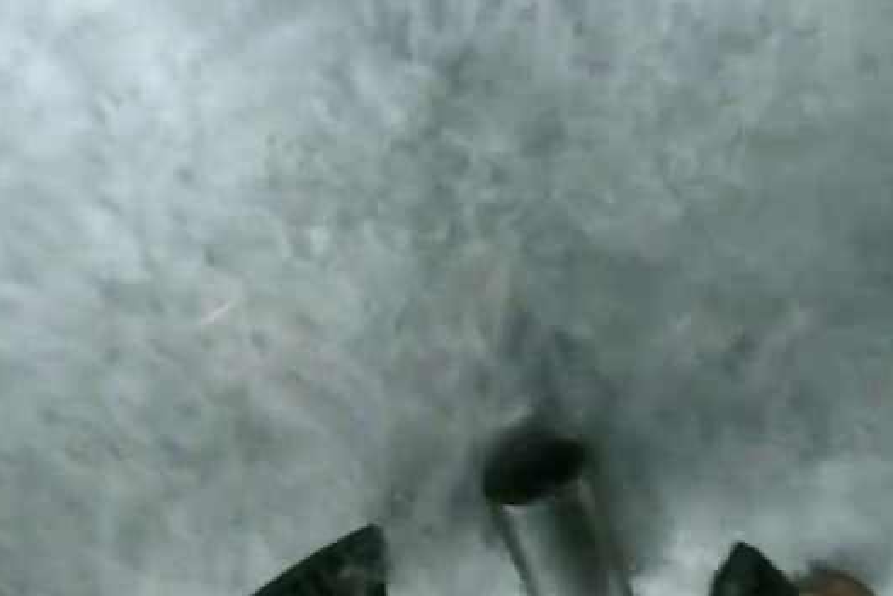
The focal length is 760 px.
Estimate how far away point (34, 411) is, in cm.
12.1
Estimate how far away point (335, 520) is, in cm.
13.5
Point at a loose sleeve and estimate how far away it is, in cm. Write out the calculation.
Location: (553, 545)
Opposite edges: (512, 557), (613, 523)
Apparent size = sqrt((613 - 512)^2 + (557 - 523)^2) = 107 px
Physical size: about 2.0 cm
Depth = focal length * physical size / apparent size = 760 * 2.0 / 107 = 14.2 cm
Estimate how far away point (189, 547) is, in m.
0.133
